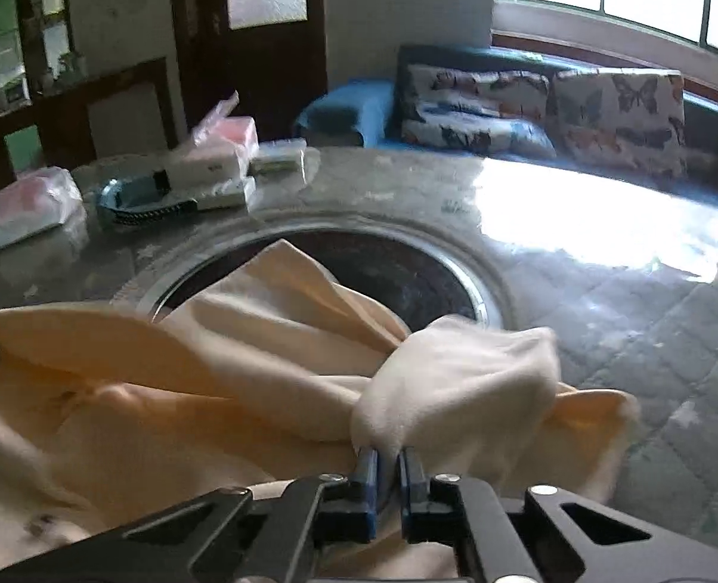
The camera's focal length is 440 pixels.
larger camera distance point <648, 295> or point <593, 476>:
Point <648, 295>
camera range gap point <435, 61> over point <152, 331>:
161cm
point <316, 107> distance to camera:
137cm
